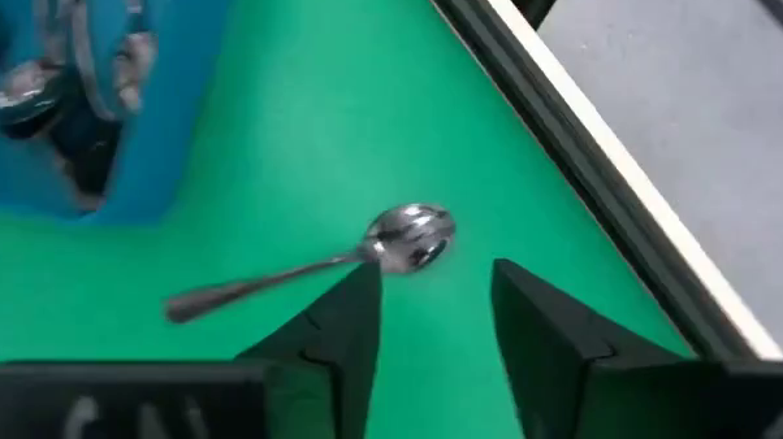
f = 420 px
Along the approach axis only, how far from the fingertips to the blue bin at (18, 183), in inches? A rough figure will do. It's 6 inches.
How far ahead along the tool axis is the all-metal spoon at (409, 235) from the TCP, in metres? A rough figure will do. Around 0.14 metres forward.
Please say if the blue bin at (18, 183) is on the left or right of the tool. The answer is left.
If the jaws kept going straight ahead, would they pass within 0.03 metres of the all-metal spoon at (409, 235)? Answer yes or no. no
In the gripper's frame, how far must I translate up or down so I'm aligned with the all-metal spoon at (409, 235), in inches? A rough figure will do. It's 2 inches down in the gripper's frame.
